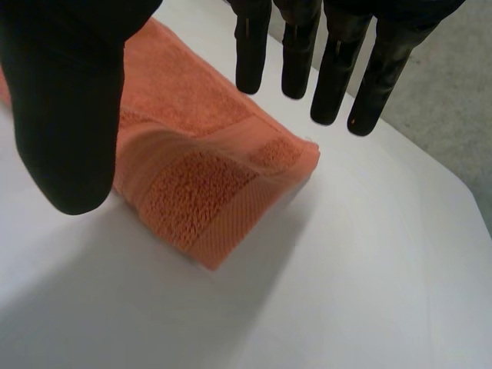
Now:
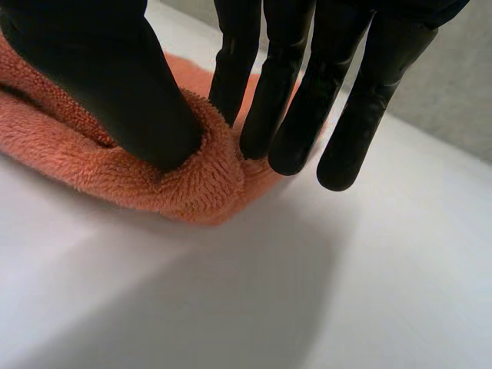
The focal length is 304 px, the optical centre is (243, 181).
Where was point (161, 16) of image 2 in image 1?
out of view
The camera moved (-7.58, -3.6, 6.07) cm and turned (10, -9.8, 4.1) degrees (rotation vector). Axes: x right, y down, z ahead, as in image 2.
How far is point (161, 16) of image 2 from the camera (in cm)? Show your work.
In image 1: out of view, so can't triangulate
Depth by eye ≈ 63.8 cm
